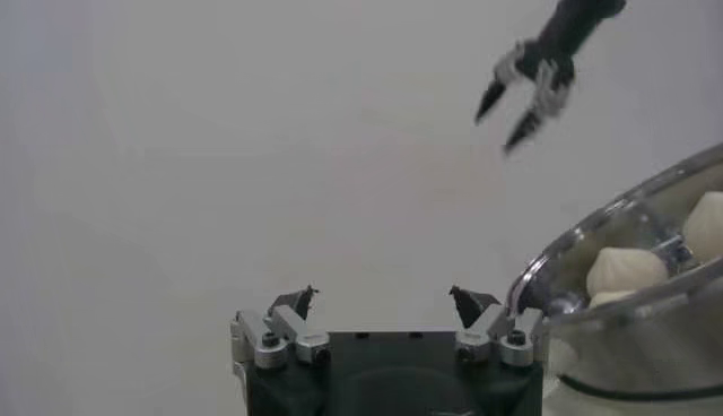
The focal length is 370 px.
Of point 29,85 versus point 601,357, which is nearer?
point 601,357

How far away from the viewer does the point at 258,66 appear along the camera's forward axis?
0.703 metres

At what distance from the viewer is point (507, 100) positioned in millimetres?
711

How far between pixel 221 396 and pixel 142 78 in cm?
59.1

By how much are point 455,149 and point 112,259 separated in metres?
0.650

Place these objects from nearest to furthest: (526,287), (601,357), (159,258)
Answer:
(601,357) → (526,287) → (159,258)

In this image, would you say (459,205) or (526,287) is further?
(459,205)

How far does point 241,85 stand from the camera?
27.45 inches

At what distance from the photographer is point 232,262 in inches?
25.88

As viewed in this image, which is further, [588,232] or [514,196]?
[514,196]

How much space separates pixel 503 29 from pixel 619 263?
0.552m

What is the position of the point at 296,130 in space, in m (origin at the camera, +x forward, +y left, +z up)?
(0.691, 0.124, 0.147)

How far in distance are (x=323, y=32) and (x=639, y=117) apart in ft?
2.076

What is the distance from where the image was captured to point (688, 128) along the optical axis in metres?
0.705

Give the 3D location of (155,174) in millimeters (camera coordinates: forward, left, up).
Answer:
(672, 379, 64)

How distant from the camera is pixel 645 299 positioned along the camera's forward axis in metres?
0.227

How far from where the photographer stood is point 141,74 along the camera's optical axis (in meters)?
0.691

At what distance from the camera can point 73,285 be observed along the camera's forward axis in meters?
0.643

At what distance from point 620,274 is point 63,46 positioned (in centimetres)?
94.3

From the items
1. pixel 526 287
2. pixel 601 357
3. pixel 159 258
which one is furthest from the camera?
pixel 159 258

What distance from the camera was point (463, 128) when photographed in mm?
699

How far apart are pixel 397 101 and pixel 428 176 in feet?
0.516

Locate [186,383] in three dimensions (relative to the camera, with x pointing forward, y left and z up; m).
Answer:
(0.628, 0.301, -0.296)
